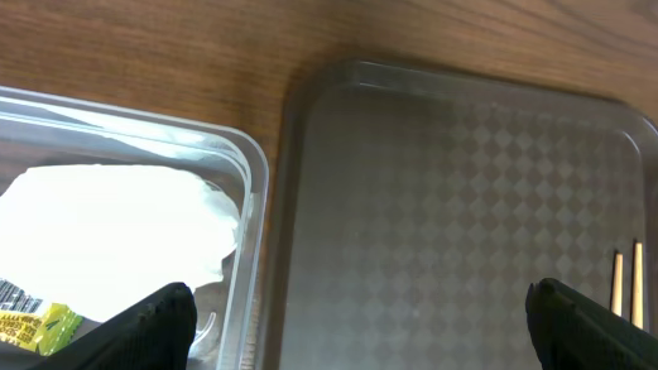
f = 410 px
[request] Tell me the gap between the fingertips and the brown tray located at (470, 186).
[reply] ~20.9 centimeters.
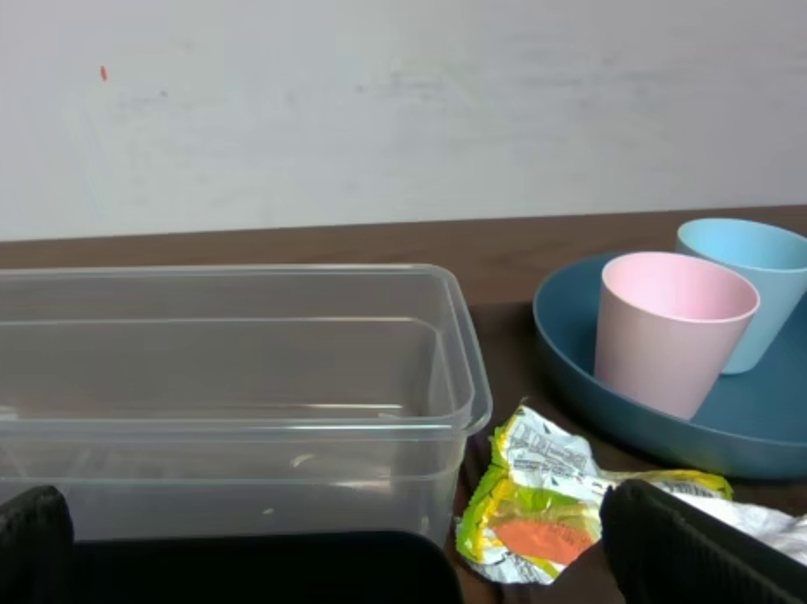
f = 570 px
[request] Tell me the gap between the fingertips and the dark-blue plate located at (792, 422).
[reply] ~35.2 centimeters.
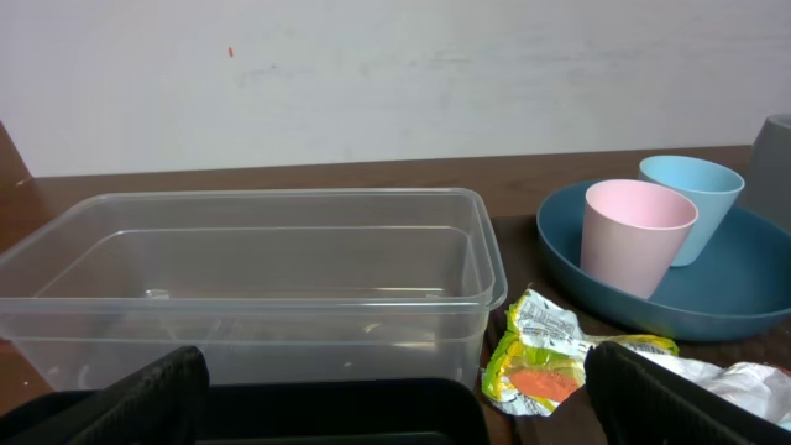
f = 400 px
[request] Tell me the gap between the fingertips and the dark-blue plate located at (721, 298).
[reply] ~35.5 centimeters.
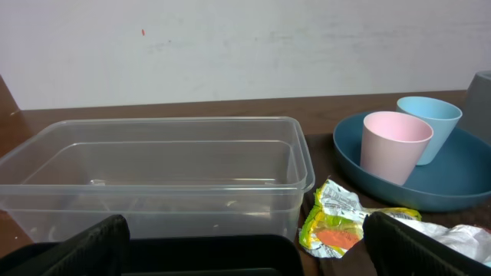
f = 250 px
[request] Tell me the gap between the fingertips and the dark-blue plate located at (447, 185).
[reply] ~35.5 centimeters.
